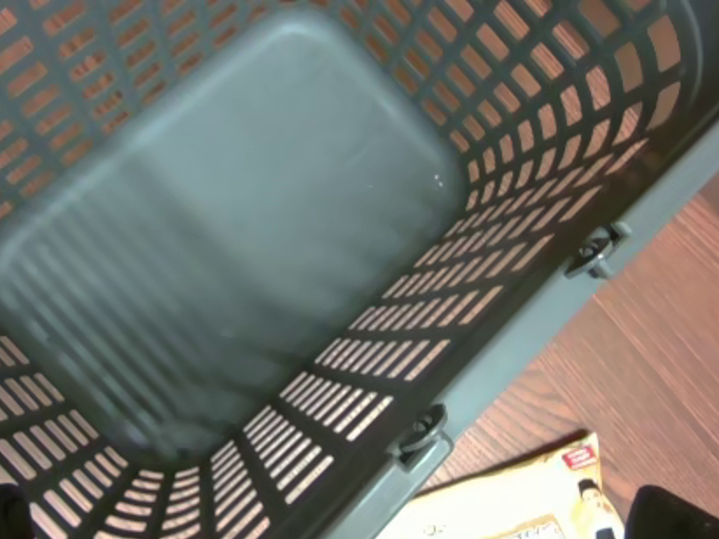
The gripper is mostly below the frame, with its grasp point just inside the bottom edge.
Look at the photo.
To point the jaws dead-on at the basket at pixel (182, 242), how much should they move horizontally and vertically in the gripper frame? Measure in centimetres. 10.8 left, 7.3 down
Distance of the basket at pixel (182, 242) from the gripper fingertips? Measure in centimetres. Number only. 38.2
